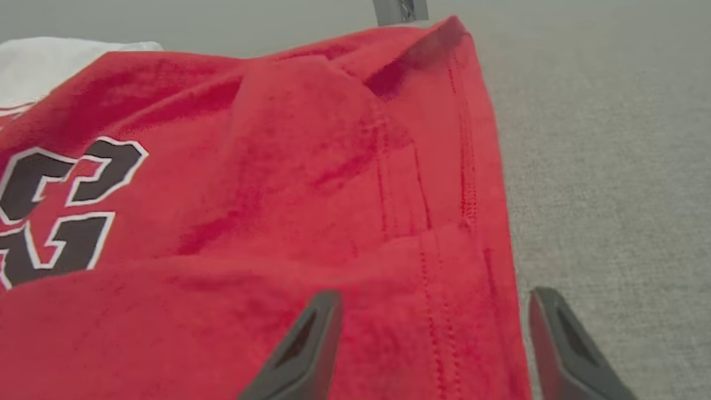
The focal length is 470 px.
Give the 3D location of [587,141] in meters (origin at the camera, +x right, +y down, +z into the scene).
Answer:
(0.099, -0.026, 0.192)

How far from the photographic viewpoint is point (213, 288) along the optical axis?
15.6 cm

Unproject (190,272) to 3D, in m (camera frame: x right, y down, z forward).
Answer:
(-0.054, 0.024, 0.161)

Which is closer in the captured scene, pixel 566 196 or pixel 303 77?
pixel 566 196

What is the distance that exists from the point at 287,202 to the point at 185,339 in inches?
2.59

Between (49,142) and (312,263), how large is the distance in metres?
0.168

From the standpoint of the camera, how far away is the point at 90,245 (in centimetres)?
20.4

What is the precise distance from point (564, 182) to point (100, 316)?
6.81 inches

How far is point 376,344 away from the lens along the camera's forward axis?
0.416 feet

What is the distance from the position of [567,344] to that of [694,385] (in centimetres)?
6.4

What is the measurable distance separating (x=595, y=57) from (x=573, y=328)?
0.220 m

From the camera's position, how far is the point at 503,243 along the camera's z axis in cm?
15.5

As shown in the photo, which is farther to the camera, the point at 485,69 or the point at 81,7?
the point at 81,7

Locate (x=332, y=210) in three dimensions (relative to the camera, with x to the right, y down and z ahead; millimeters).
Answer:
(-9, 4, 188)

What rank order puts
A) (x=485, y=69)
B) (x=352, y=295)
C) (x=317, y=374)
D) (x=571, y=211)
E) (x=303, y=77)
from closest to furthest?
(x=317, y=374) < (x=352, y=295) < (x=571, y=211) < (x=303, y=77) < (x=485, y=69)

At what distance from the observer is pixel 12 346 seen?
0.170m

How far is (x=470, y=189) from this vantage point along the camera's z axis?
0.179 meters

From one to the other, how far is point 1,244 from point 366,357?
18.5 cm

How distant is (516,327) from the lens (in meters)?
0.131

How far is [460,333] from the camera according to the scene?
0.394ft

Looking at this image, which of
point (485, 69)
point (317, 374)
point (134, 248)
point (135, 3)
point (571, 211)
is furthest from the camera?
point (135, 3)

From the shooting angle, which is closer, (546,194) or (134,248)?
(546,194)

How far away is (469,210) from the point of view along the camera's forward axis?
0.169 meters
